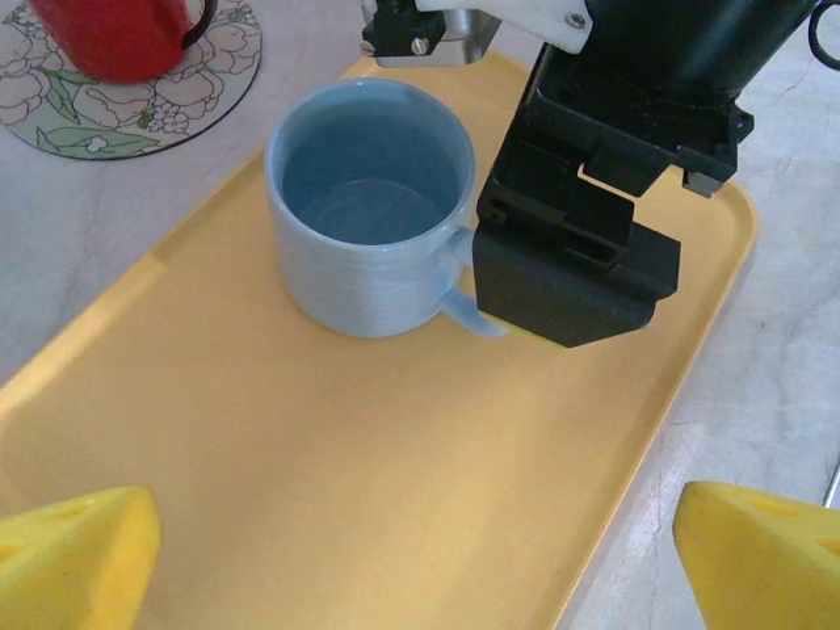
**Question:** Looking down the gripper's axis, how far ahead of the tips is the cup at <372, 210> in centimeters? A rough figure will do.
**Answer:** Roughly 23 centimetres

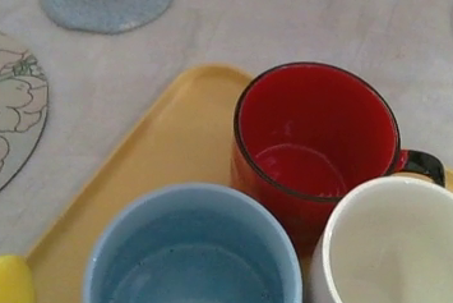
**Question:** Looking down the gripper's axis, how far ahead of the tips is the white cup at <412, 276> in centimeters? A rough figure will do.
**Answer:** Roughly 13 centimetres

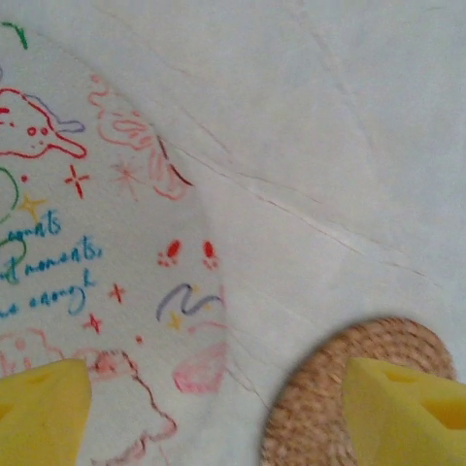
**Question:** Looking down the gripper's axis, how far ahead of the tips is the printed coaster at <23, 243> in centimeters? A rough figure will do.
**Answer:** Roughly 3 centimetres

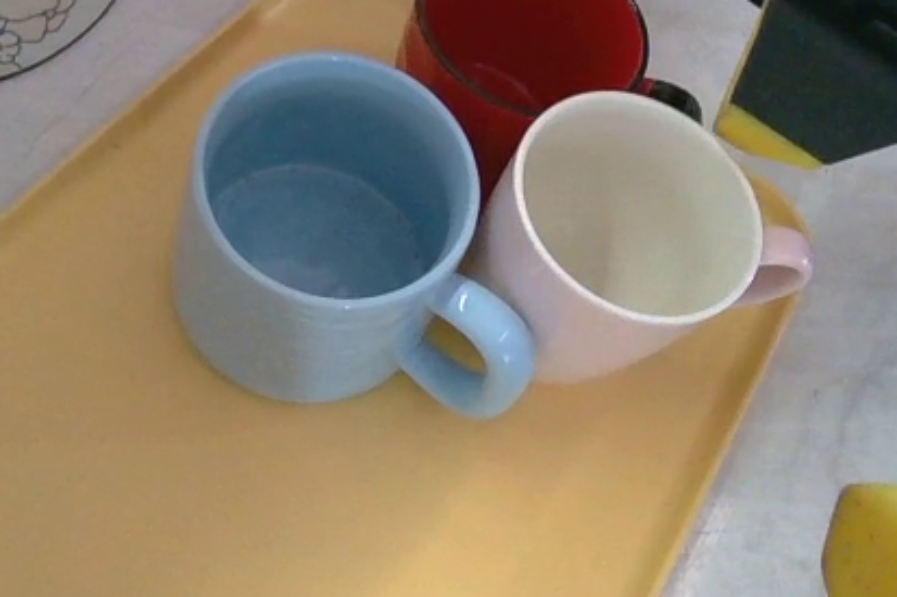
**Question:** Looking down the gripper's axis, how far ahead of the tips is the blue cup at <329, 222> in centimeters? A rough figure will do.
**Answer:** Roughly 24 centimetres

